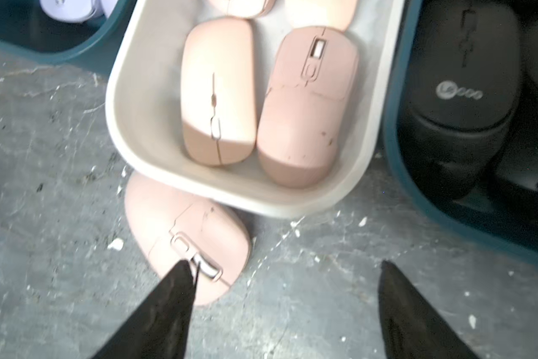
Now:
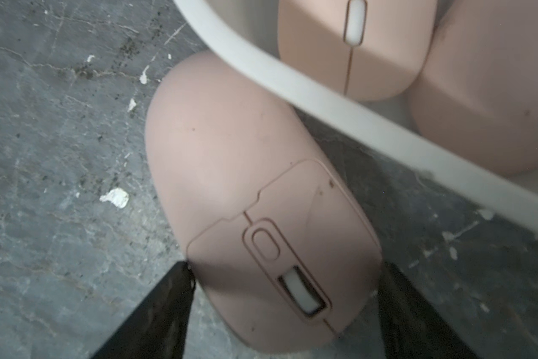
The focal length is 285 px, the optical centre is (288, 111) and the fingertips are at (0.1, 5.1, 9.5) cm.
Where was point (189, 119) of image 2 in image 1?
[142, 193]
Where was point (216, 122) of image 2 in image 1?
[154, 192]
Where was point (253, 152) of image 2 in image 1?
[172, 202]
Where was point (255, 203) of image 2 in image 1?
[174, 226]
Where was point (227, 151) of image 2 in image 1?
[160, 205]
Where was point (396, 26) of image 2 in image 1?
[236, 125]
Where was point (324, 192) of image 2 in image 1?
[208, 214]
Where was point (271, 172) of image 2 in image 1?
[180, 209]
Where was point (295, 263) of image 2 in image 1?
[197, 251]
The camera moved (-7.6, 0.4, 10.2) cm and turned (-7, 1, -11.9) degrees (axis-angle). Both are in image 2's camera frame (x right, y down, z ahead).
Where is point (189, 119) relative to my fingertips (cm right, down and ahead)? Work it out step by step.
Same point in image 1: (142, 193)
Lens distortion: small
Corrected for the turn = (142, 193) rotated by (7, -1, 11.9) degrees = (129, 126)
Shift in x = 129 − 189 = -60 px
Pixels from centre = 129 − 288 = -159 px
Depth = (focal length × move right − pixels from centre × move ahead) / shift = (285 × (-7.6) − (-159) × 10.2) / (-60) = (-2166 − (-1621.8)) / (-60) = -544.2 / (-60) = 9.1 cm
Right of the camera = (x − centre x) × depth / focal length = (189 − 288) × 9.1 / 285 = -3.2 cm
Down from the camera = (y − centre y) × depth / focal length = (119 − 111) × 9.1 / 285 = 0.3 cm
From the fingertips = (right, down, depth) − fingertips = (-3.2, 0.3, 9.1) − (0.1, 5.1, 9.5) = (-3.3, -4.8, -0.4) cm
Is that point where the fingertips would close? no
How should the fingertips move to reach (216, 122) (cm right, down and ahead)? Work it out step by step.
Same point in image 1: (154, 192)
Lens distortion: small
Corrected for the turn = (154, 192) rotated by (7, -1, 11.9) degrees = (141, 127)
Shift in x = 141 − 216 = -75 px
Pixels from centre = 141 − 288 = -147 px
Depth = (focal length × move right − pixels from centre × move ahead) / shift = (285 × (-7.6) − (-147) × 10.2) / (-75) = (-2166 − (-1499.4)) / (-75) = -666.6 / (-75) = 8.9 cm
Right of the camera = (x − centre x) × depth / focal length = (216 − 288) × 8.9 / 285 = -2.2 cm
Down from the camera = (y − centre y) × depth / focal length = (122 − 111) × 8.9 / 285 = 0.3 cm
From the fingertips = (right, down, depth) − fingertips = (-2.2, 0.3, 8.9) − (0.1, 5.1, 9.5) = (-2.3, -4.8, -0.6) cm
Is that point where the fingertips would close? no
